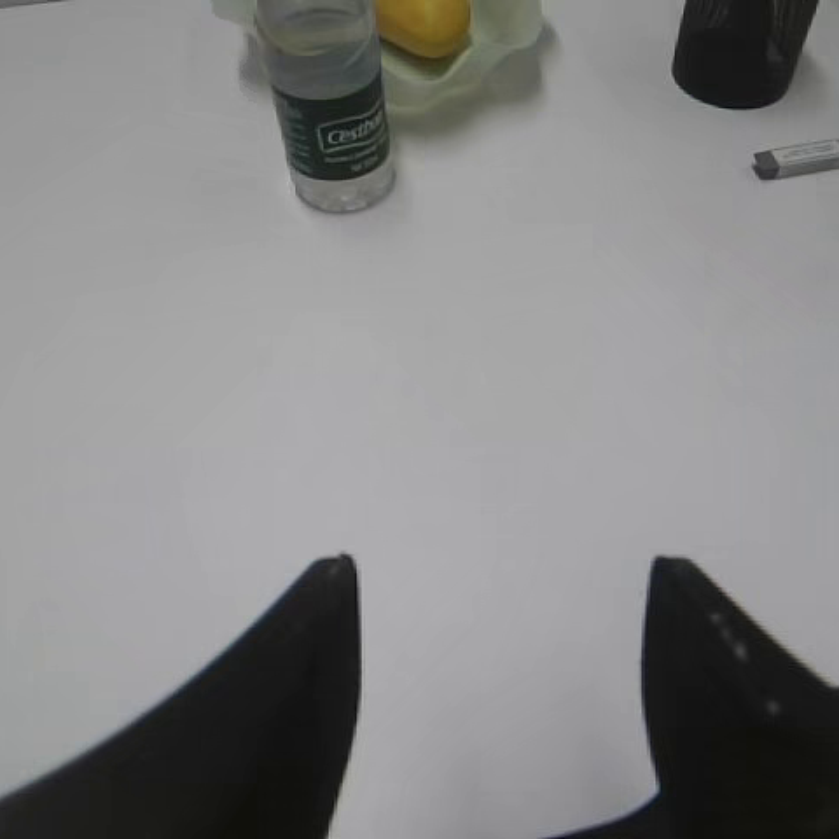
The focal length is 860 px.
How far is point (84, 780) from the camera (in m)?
0.068
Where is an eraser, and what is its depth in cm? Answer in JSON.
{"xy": [824, 156], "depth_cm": 51.0}
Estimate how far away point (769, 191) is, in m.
0.507
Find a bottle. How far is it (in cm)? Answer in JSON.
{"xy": [318, 44], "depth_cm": 41.5}
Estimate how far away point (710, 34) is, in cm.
52.4
